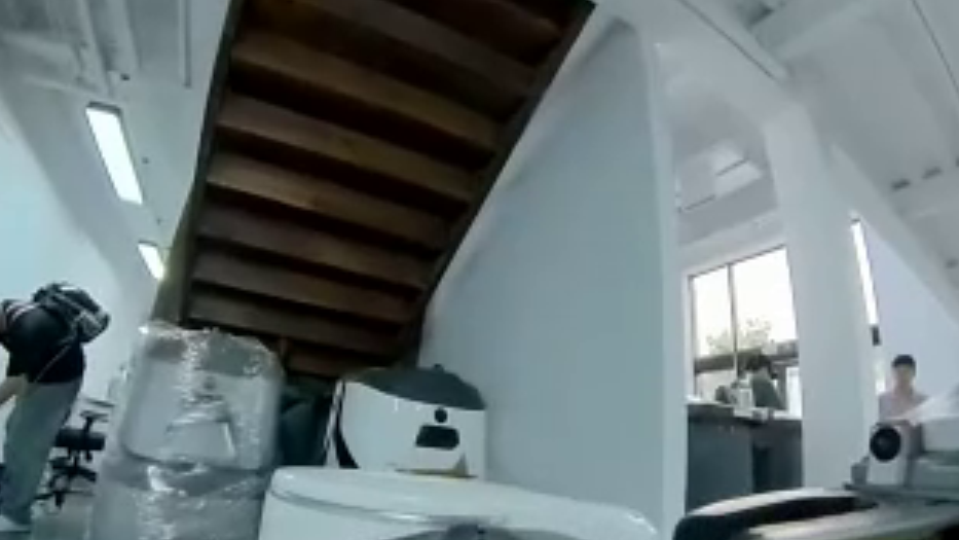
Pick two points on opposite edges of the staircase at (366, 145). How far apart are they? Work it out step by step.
Physical size ≈ 130.9 cm
Endpoints: (215, 81), (485, 196)
Apparent size = sqrt((485 - 215)^2 + (196 - 81)^2) = 293 px
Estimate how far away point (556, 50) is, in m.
1.802
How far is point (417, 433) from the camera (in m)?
1.565
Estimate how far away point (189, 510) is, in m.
1.254
